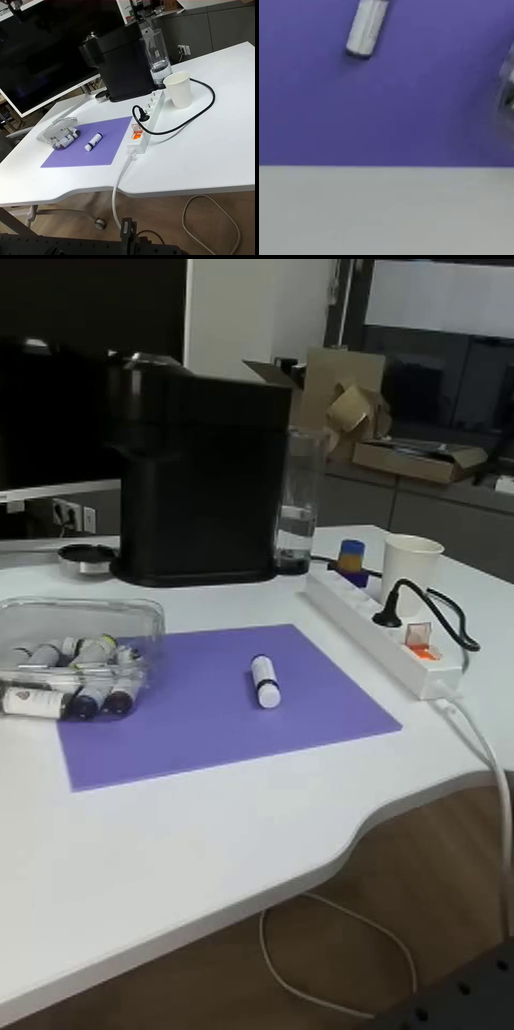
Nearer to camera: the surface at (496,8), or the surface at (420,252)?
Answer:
the surface at (496,8)
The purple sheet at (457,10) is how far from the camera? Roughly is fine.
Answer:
57cm
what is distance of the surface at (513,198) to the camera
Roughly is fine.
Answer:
65cm
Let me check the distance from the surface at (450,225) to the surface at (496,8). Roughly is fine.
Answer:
22cm
